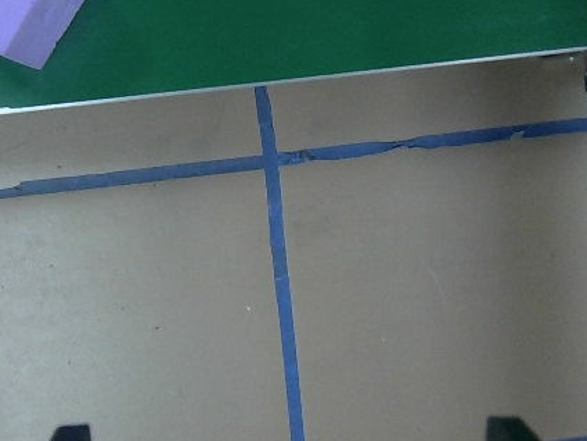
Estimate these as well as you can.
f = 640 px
Query: Do you think the point at (580,202) or the point at (46,85) is closer to the camera?
Result: The point at (46,85).
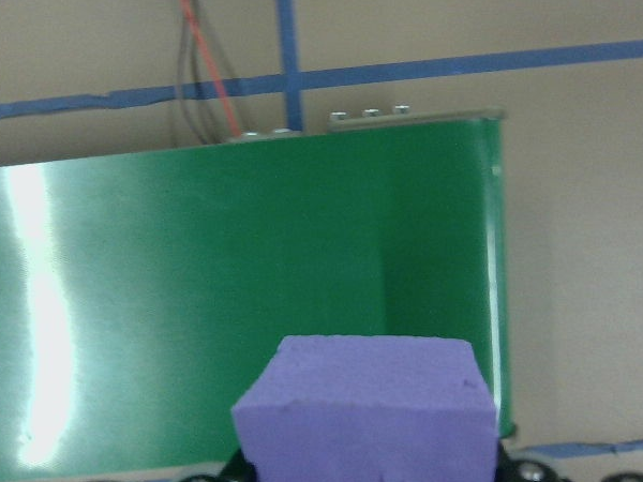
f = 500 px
Query: Do you think the point at (489,200) or the point at (121,105) is closer to the camera?
Result: The point at (489,200).
